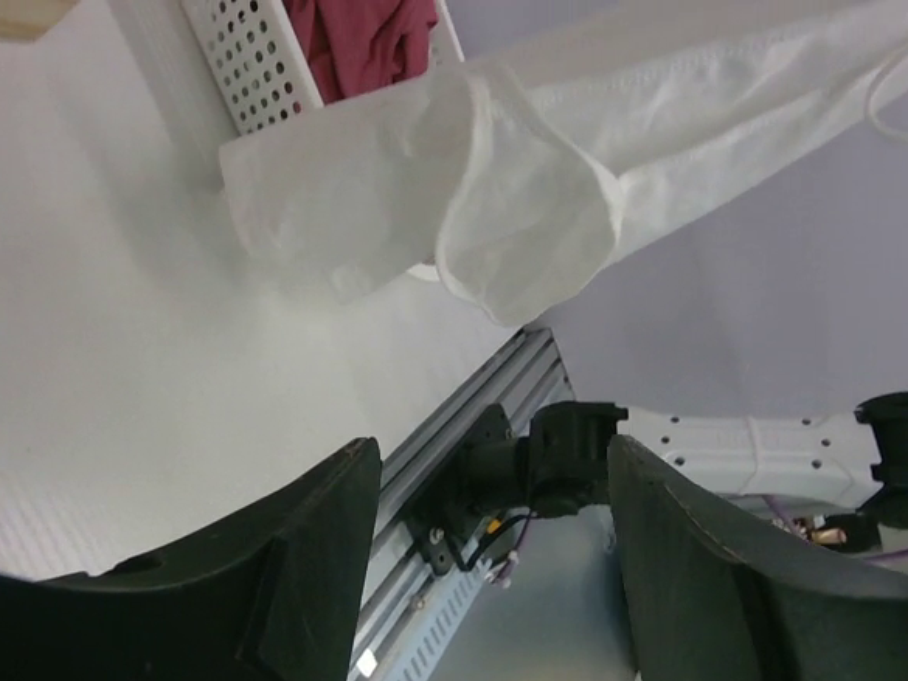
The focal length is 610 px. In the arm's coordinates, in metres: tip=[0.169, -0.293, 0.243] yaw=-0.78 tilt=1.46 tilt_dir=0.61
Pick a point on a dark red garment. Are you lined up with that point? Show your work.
Dark red garment: pixel (363, 45)
Going straight down, the gripper lands at: (32, 547)
Error right in the picture ≈ 0.063 m
Error up in the picture ≈ 0.357 m
Picture right, in the arm's axes = (cos(yaw), sin(yaw)) = (cos(-0.78), sin(-0.78)) = (0.711, -0.703)
Picture up, in the arm's axes = (-sin(yaw), cos(yaw)) = (0.703, 0.711)
Move = error right × picture right + error up × picture up = 0.063 × (0.711, -0.703) + 0.357 × (0.703, 0.711) = (0.296, 0.210) m
Goal = tip + move = (0.169, -0.293) + (0.296, 0.210) = (0.465, -0.083) m
Length of the move = √(0.296² + 0.210²) = 0.363 m
Lined up (within 0.02 m)? 0.363 ≥ 0.02, so no
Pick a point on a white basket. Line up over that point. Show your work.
White basket: pixel (247, 38)
Going straight down, the gripper lands at: (32, 547)
Error right in the picture ≈ -0.009 m (as if seen from straight overhead; perspective puts the point's pixel right of the landing spot)
Error up in the picture ≈ 0.286 m
Picture right, in the arm's axes = (cos(yaw), sin(yaw)) = (cos(-0.78), sin(-0.78)) = (0.711, -0.703)
Picture up, in the arm's axes = (-sin(yaw), cos(yaw)) = (0.703, 0.711)
Move = error right × picture right + error up × picture up = -0.009 × (0.711, -0.703) + 0.286 × (0.703, 0.711) = (0.195, 0.210) m
Goal = tip + move = (0.169, -0.293) + (0.195, 0.210) = (0.364, -0.083) m
Length of the move = √(0.195² + 0.210²) = 0.287 m
Lined up to begin with (within 0.02 m)? 0.287 ≥ 0.02, so no
